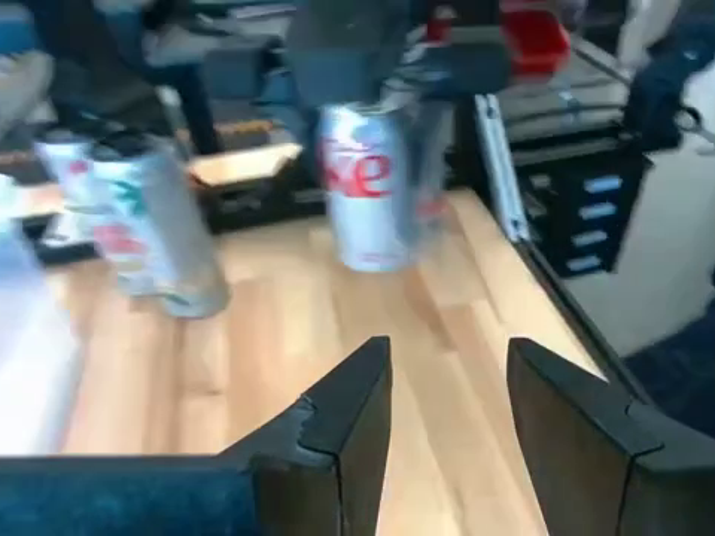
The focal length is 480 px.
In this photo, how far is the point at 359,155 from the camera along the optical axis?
0.30 meters

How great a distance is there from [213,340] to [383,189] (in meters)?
0.20

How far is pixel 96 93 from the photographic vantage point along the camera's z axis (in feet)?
1.38

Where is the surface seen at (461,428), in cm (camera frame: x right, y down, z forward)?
(7.0, 10.8, 32.0)

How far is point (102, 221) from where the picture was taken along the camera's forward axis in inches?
15.46

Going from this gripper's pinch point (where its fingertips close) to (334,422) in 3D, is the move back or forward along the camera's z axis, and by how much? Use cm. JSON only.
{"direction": "back", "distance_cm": 4.1}

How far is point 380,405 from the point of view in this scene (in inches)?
3.30

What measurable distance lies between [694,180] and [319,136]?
2180mm

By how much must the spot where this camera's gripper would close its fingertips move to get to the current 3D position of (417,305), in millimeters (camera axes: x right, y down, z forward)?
(31, 13, 304)

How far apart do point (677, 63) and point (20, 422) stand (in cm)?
68.3

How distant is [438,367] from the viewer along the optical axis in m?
0.36

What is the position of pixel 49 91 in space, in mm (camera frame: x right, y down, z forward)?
(-246, -142, 413)

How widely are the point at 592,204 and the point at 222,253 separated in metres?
0.44

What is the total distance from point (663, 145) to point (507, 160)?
246 mm

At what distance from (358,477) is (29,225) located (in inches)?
23.65

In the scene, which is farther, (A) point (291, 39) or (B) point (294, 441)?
(A) point (291, 39)

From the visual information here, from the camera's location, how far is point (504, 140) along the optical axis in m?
0.48

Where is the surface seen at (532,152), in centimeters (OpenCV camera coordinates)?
(20.6, -13.6, 55.0)

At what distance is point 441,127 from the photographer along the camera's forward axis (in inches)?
12.40

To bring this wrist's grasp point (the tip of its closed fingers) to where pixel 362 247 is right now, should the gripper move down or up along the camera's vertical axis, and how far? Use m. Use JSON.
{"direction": "up", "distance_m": 0.034}

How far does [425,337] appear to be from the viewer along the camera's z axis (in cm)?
38.5

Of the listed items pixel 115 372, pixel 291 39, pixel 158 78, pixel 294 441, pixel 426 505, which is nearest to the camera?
pixel 294 441

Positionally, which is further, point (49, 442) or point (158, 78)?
point (158, 78)

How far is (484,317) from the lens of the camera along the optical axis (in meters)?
0.39

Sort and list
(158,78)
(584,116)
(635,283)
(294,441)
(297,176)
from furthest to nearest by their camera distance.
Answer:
(635,283) → (158,78) → (584,116) → (297,176) → (294,441)

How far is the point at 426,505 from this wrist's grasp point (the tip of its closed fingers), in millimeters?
216

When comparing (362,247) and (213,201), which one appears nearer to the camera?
(362,247)
